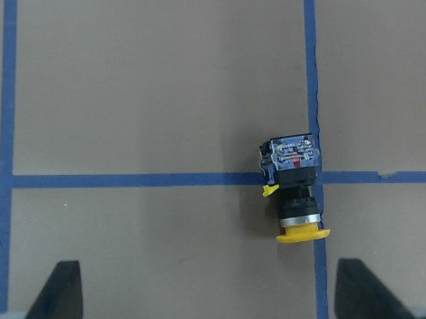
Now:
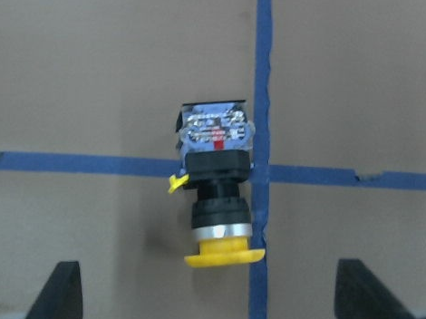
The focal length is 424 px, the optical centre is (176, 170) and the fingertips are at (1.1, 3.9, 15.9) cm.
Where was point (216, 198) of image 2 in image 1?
[297, 199]
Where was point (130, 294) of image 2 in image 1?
[237, 263]
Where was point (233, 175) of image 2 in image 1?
[307, 183]
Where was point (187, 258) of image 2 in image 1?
[277, 237]
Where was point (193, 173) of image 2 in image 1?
[282, 183]
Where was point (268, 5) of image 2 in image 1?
[314, 59]
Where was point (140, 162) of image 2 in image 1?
[237, 175]
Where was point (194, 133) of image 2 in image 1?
[280, 157]
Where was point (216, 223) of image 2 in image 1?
[298, 215]
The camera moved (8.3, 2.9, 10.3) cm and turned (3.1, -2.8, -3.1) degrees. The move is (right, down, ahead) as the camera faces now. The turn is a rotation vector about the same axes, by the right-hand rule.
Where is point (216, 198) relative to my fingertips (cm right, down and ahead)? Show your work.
Match in image 1: (297, 199)
Lens distortion: small
With the camera's turn undone = (297, 199) rotated by (-3.1, 2.8, 3.1) degrees = (318, 230)
Shift in x = 318 - 216 = 102 px
Pixels from centre = 318 - 176 = 142 px
Depth = (focal length * move right - pixels from centre * move ahead) / shift = (424 * 8.3 - 142 * 10.3) / 102 = (3519.2 - 1462.6) / 102 = 2056.6 / 102 = 20.2 cm
Right of the camera = (x - centre x) * depth / focal length = (216 - 176) * 20.2 / 424 = 1.9 cm
Down from the camera = (y - centre y) * depth / focal length = (198 - 170) * 20.2 / 424 = 1.3 cm
Offset = (right, down, depth) - fingertips = (1.9, 1.3, 20.2) - (1.1, 3.9, 15.9) = (0.8, -2.6, 4.3) cm
Is that point where the fingertips would close? no
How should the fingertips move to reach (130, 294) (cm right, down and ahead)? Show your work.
Match in image 1: (237, 263)
Lens distortion: small
With the camera's turn undone = (237, 263) rotated by (-3.1, 2.8, 3.1) degrees = (253, 292)
Shift in x = 253 - 130 = 123 px
Pixels from centre = 253 - 176 = 77 px
Depth = (focal length * move right - pixels from centre * move ahead) / shift = (424 * 8.3 - 77 * 10.3) / 123 = (3519.2 - 793.1) / 123 = 2726.1 / 123 = 22.2 cm
Right of the camera = (x - centre x) * depth / focal length = (130 - 176) * 22.2 / 424 = -2.4 cm
Down from the camera = (y - centre y) * depth / focal length = (294 - 170) * 22.2 / 424 = 6.5 cm
Offset = (right, down, depth) - fingertips = (-2.4, 6.5, 22.2) - (1.1, 3.9, 15.9) = (-3.5, 2.6, 6.3) cm
Is that point where the fingertips would close? no
